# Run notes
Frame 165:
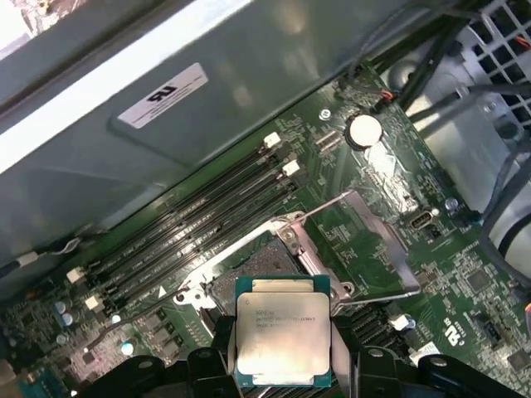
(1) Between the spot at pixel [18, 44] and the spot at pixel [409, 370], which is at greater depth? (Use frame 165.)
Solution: The spot at pixel [18, 44] sits farther back.
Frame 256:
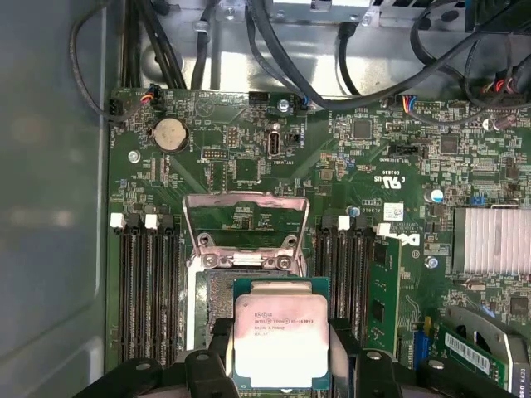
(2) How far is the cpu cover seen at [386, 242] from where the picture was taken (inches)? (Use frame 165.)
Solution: Roughly 8.4 inches from the viewpoint.
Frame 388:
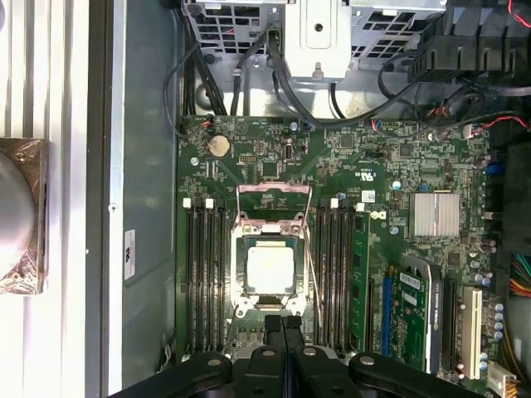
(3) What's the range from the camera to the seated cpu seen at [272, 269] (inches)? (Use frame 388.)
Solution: Around 12.2 inches.
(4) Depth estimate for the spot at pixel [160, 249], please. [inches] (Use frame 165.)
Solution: 8.5 inches from the camera.
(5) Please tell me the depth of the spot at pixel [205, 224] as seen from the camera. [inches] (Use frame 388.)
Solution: Its depth is about 12.4 inches.
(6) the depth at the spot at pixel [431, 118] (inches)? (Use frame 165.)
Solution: 9.0 inches from the camera.
